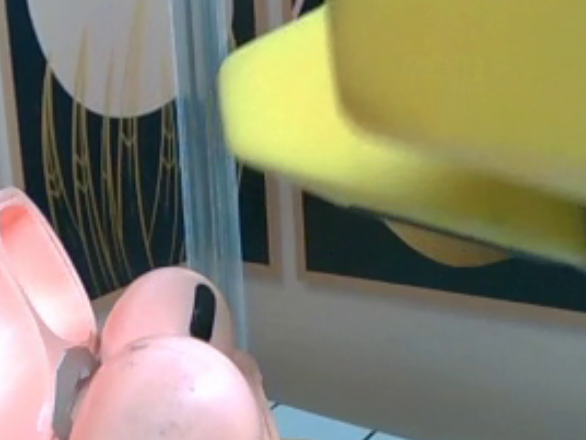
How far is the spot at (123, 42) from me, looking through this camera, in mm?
approximately 796mm
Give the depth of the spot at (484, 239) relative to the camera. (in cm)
approximately 13.5cm
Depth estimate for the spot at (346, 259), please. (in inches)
approximately 33.7in
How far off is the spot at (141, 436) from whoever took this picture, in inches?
approximately 2.6in
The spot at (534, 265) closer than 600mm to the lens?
nope
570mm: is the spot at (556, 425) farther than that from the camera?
yep
